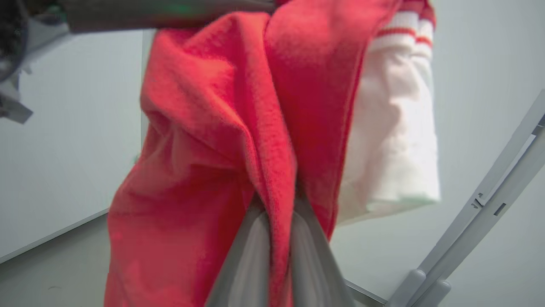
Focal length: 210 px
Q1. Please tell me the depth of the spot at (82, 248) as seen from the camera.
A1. 64.9 cm

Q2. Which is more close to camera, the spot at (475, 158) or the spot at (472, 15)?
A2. the spot at (472, 15)

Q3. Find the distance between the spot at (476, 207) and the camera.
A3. 49.5 cm

